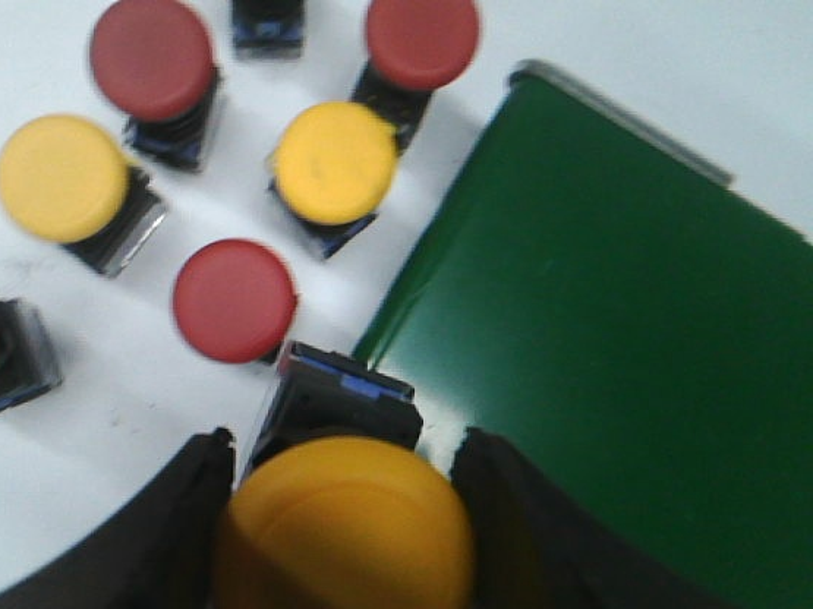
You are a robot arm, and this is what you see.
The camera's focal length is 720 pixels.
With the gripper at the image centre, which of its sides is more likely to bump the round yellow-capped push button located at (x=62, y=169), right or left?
Left
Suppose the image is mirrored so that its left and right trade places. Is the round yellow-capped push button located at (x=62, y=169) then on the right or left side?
Right
